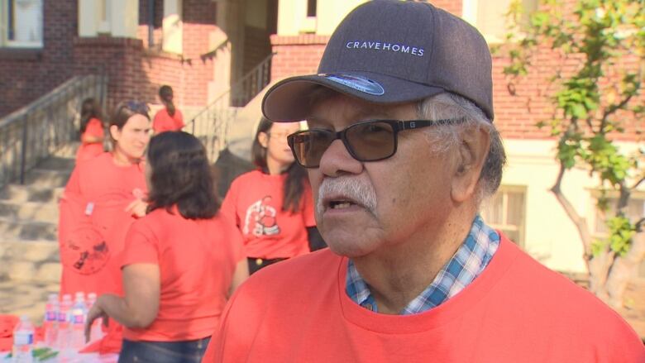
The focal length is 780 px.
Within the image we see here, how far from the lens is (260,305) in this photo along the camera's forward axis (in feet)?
6.19

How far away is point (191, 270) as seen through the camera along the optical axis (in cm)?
365

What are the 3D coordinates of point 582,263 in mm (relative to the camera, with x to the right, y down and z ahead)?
(3113, 980, 9289)

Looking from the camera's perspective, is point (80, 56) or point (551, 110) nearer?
point (551, 110)

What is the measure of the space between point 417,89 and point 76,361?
312cm

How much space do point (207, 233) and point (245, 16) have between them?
39.4ft

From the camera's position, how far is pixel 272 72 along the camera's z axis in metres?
10.9

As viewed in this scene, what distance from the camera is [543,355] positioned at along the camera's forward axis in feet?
5.03

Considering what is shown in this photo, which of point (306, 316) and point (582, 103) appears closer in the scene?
point (306, 316)

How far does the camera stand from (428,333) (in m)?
1.61

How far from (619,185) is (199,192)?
161 inches

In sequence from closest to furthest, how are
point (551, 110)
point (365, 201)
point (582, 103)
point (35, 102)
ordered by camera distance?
point (365, 201)
point (582, 103)
point (551, 110)
point (35, 102)

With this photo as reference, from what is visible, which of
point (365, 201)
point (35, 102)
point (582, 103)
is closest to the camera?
point (365, 201)

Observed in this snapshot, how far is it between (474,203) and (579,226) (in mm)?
5471

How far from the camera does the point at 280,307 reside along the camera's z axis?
185cm

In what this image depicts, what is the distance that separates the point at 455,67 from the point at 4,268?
9191 millimetres

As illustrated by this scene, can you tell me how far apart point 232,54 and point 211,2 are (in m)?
1.11

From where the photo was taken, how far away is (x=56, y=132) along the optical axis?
12.6 m

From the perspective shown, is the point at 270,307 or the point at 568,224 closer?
the point at 270,307

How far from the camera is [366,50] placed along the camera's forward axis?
66.3 inches

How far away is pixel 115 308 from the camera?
11.6 feet

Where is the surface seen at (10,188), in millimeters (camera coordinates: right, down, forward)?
(-4622, 98, 11492)

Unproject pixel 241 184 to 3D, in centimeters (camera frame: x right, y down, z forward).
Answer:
(-54, 2, 514)
